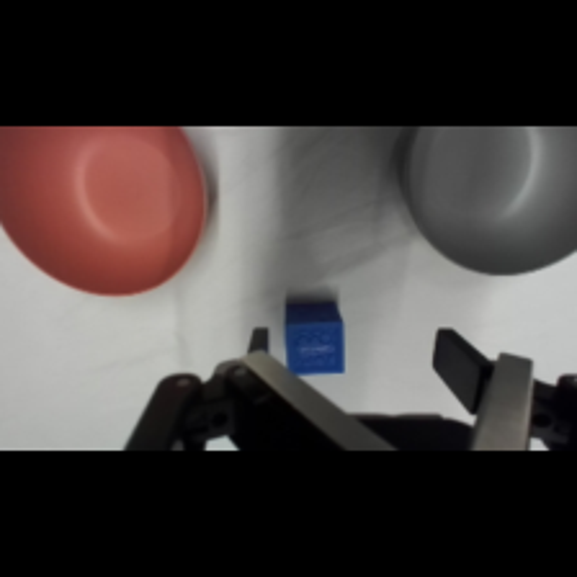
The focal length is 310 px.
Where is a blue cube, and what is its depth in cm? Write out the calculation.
Location: (315, 333)
Edge pixels: (315, 305), (315, 374)
Size in pixels = 374 − 305 = 69 px
Real size ≈ 7.0 cm
Depth = focal length × real size ÷ size in pixels = 310 × 7.0 ÷ 69 = 31.4 cm
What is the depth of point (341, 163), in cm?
29.8
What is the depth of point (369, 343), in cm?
35.8
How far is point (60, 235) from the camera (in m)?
0.293
